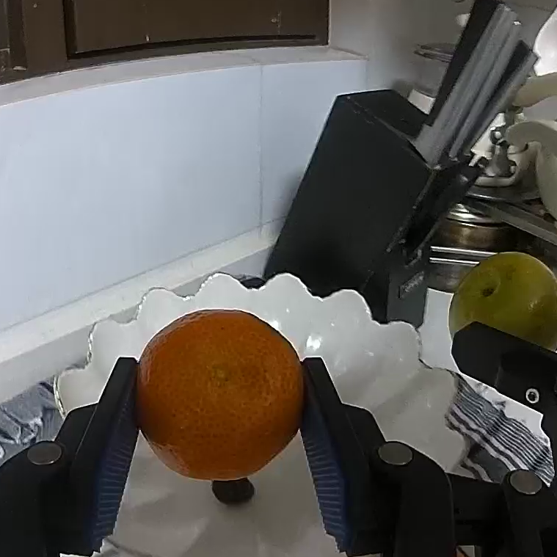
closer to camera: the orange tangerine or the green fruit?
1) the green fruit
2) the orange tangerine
2
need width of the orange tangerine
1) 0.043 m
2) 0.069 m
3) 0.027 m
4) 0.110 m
1
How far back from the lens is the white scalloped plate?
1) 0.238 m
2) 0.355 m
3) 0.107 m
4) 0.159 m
2
